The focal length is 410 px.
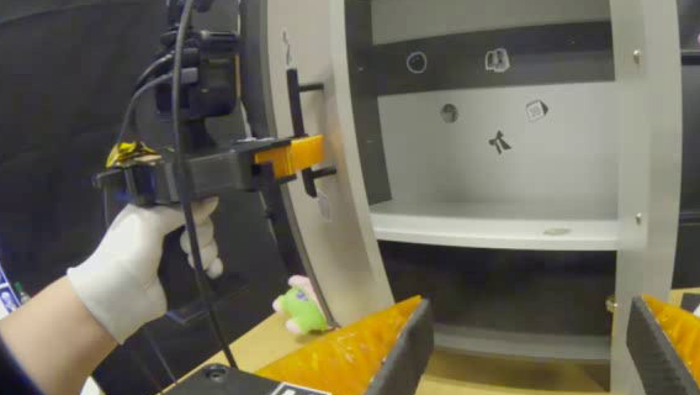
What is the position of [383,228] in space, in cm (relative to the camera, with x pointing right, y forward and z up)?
(5.1, 61.6, -5.4)

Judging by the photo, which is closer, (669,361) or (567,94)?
(669,361)

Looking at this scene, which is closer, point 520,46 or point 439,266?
point 520,46

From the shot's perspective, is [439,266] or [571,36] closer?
[571,36]

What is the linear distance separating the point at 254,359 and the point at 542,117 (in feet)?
2.833

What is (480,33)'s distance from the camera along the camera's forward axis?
2.142ft

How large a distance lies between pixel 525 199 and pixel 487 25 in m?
0.394

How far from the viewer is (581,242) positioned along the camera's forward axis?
1.373 ft

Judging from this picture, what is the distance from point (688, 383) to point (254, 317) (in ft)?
4.865

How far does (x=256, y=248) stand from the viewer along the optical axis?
1.410 m

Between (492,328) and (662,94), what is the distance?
613mm

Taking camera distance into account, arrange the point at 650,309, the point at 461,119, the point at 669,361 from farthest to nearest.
1. the point at 461,119
2. the point at 650,309
3. the point at 669,361

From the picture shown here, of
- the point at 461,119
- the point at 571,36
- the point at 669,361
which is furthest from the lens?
the point at 461,119

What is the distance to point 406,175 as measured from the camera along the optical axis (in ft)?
2.843

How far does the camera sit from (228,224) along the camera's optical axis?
1.309 meters

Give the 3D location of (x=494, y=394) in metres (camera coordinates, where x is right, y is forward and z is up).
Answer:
(0.212, 0.604, -0.407)

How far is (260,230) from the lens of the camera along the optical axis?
141.8cm

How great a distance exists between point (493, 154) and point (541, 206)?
15.4 cm

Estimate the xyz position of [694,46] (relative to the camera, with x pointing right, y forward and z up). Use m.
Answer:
(0.733, 0.568, 0.386)

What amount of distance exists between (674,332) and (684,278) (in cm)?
102.7

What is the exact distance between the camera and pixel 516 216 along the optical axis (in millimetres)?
597

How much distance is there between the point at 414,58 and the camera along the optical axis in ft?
2.464

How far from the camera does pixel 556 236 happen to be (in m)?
0.454
